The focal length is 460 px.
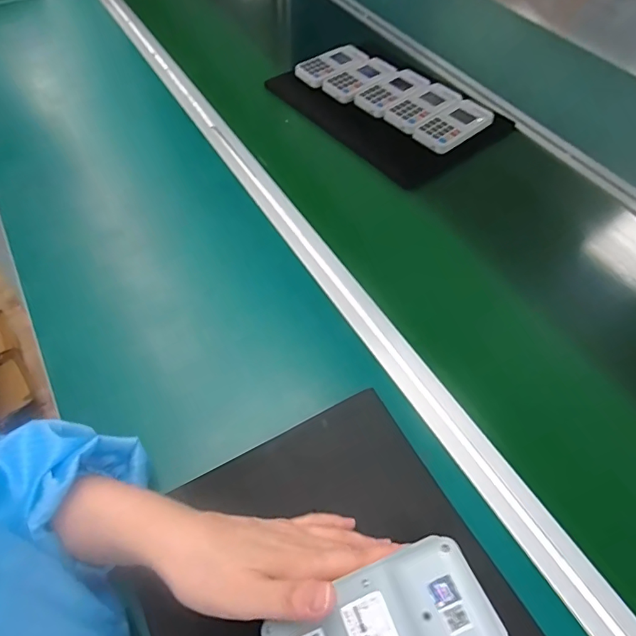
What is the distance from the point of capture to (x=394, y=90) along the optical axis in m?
0.740

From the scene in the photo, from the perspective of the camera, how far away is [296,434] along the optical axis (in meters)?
0.420

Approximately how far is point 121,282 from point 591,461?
28.02 inches

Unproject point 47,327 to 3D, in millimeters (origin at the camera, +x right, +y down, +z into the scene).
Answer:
(-282, 10, 478)

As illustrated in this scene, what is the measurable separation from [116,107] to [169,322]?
16.16 inches

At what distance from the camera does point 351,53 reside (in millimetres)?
805

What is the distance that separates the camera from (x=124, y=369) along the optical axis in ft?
1.610

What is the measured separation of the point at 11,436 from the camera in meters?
0.321

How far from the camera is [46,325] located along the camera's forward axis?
482 millimetres

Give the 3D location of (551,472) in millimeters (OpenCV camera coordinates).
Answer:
(362, 240, 711)

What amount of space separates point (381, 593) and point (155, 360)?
1.152 feet

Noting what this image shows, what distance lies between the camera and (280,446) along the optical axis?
41.6 cm

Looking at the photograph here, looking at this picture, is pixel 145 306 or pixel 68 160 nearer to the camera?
pixel 145 306

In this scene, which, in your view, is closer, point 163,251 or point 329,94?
point 163,251

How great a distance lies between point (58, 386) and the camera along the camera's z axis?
458 millimetres

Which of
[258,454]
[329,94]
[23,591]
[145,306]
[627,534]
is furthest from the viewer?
[329,94]

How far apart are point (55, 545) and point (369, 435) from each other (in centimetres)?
25.2

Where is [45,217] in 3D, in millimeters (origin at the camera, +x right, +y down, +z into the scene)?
(-344, -127, 578)

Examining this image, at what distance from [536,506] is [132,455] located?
1.158ft

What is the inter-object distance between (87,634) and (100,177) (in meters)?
0.569

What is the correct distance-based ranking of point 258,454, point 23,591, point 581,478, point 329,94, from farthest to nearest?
point 329,94, point 581,478, point 258,454, point 23,591

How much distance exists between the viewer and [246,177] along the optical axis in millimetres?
643
